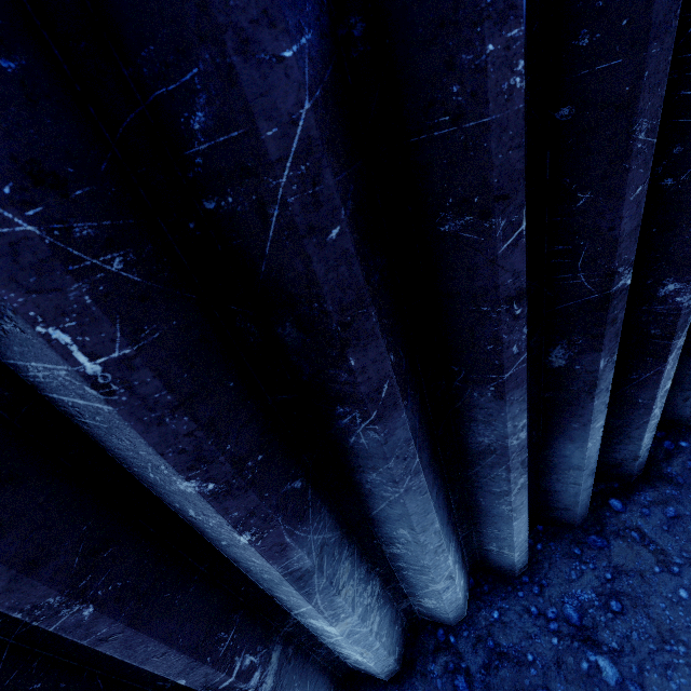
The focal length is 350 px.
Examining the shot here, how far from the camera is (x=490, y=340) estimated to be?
1.14 m

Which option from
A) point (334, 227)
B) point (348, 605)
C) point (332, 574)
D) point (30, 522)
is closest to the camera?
point (334, 227)

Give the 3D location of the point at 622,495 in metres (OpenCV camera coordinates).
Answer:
(1.83, 0.99, 2.29)

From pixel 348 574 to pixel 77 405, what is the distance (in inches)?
49.9

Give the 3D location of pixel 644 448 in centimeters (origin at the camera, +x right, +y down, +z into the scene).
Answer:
(184, 64, 213)

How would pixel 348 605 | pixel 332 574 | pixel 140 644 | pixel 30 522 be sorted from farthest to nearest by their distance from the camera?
1. pixel 348 605
2. pixel 332 574
3. pixel 140 644
4. pixel 30 522

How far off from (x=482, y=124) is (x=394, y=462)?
3.25 ft

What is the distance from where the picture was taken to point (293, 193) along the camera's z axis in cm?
67

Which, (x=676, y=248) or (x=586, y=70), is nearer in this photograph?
(x=586, y=70)

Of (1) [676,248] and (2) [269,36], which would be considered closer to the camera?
(2) [269,36]

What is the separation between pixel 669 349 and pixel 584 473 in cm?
77

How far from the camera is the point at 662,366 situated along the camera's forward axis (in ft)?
5.71

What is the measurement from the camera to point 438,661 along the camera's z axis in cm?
204

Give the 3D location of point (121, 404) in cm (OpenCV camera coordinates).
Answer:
(-46, 12, 72)

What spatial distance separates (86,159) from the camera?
0.61 metres

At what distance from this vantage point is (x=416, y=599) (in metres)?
2.01

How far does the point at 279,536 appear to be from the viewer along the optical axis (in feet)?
3.60

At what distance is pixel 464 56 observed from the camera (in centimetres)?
72

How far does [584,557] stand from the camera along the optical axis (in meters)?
2.14

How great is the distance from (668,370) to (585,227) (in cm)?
119

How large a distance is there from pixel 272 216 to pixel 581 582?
2.67 metres

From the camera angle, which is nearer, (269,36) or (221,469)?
(269,36)

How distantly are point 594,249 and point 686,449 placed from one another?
6.54 feet
